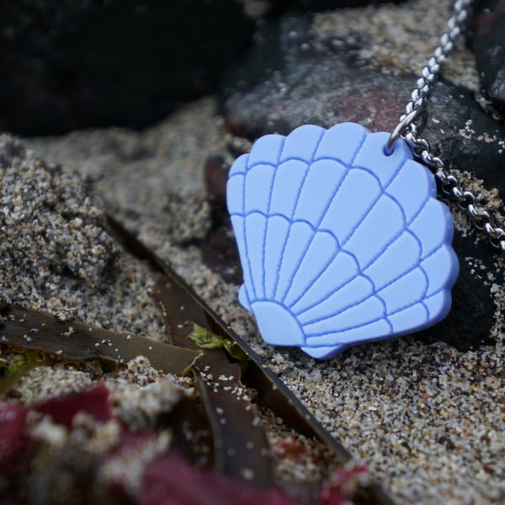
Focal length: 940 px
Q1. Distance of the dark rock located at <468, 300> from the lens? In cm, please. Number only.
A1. 16.3

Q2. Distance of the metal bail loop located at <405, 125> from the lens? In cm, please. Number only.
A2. 15.9

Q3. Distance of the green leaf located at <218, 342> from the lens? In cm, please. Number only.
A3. 16.4

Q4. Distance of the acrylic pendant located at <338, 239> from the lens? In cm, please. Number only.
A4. 16.1

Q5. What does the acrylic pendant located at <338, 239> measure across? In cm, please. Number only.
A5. 4.2

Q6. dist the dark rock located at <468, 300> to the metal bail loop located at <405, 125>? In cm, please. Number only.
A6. 3.2

